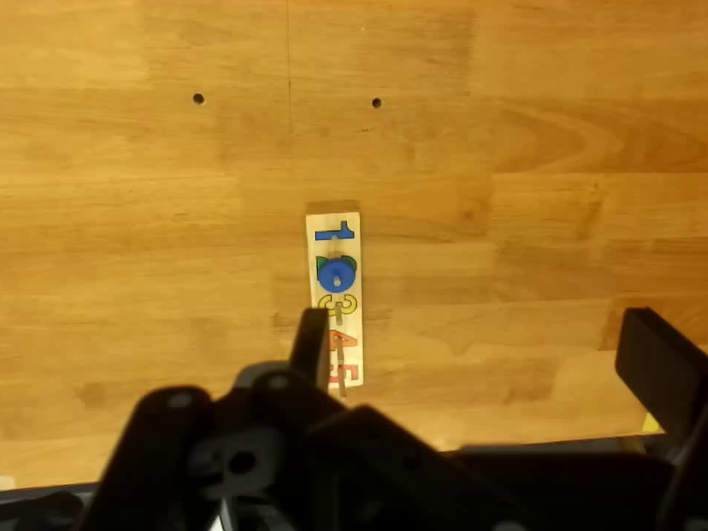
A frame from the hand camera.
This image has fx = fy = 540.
Prompt: Camera-to-wooden stand near (350, 324) range? In cm, please. Reply in plain English.
Response: Roughly 60.6 cm from the viewpoint.

Prompt: Can you tell how far the surface at (450, 177) is from the camera? In cm, please. Reply in plain English.
Response: That's 54.2 cm.

Prompt: How far from the wooden stand near (350, 324) is the surface at (639, 301)? In cm, please. Reply in plain English.
Response: Estimated: 34.6 cm.

Prompt: From where this photo was taken, how far away is the surface at (639, 301)? In cm, please. Reply in plain English.
Response: Roughly 63.0 cm.

Prompt: If I'm looking through this camera, how far away is the surface at (423, 31)? In cm, please. Reply in plain English.
Response: Its depth is about 48.2 cm.

Prompt: Need to know if the surface at (619, 389) is further from the camera than the surface at (369, 203).
Response: yes

Prompt: Is the gap between the camera and the surface at (155, 72) smaller than 100 cm?
Response: yes

Prompt: is the camera less than 41 cm away from the surface at (650, 122)
Response: no

